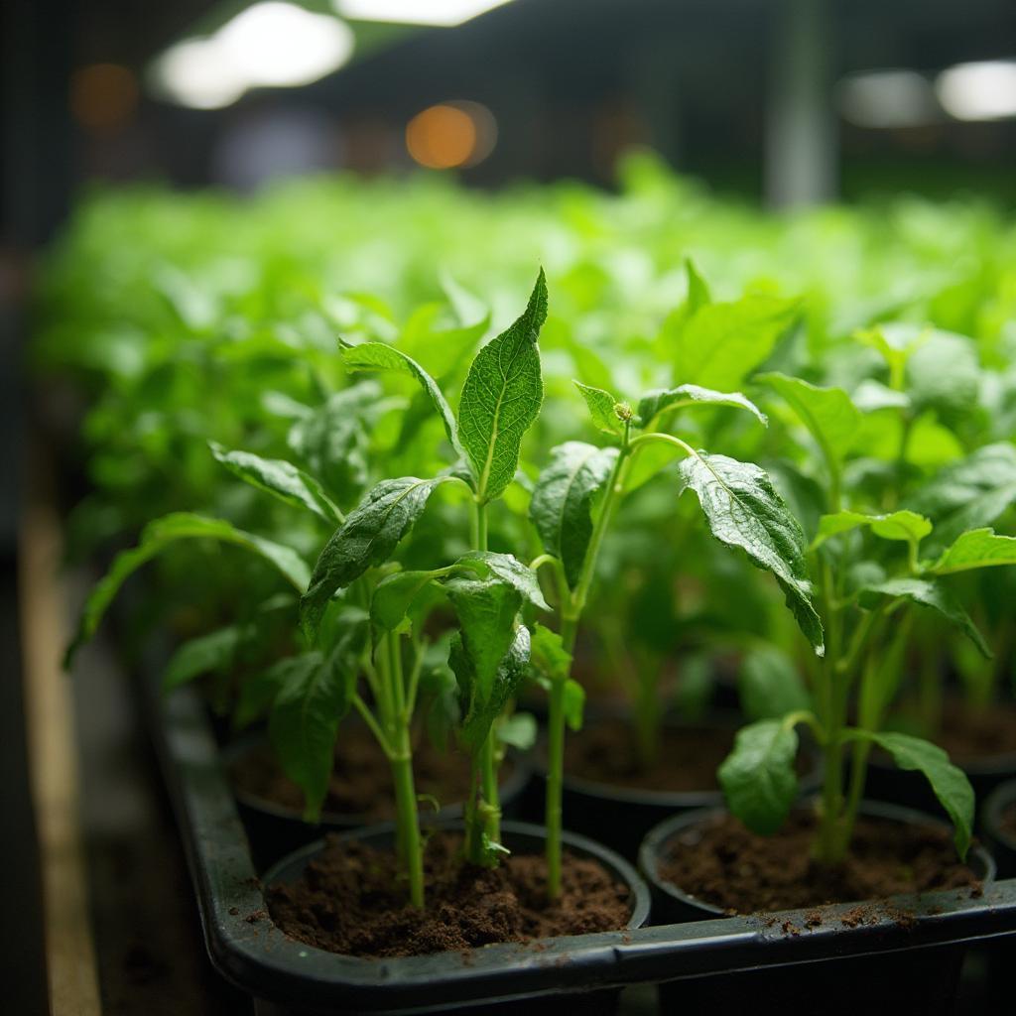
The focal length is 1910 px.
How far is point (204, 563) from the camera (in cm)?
66.2
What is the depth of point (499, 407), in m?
0.438
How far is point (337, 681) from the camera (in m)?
0.463
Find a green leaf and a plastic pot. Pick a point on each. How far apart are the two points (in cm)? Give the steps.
Green leaf: at (164, 541), depth ≈ 51.0 cm
Plastic pot: at (298, 832), depth ≈ 56.2 cm
Difference across the image ≈ 9.2 cm
Depth difference = 56.2 − 51.0 = 5.2 cm
Distance = √(difference across the image² + depth difference²) = √(9.2² + 5.2²) = 10.6 cm
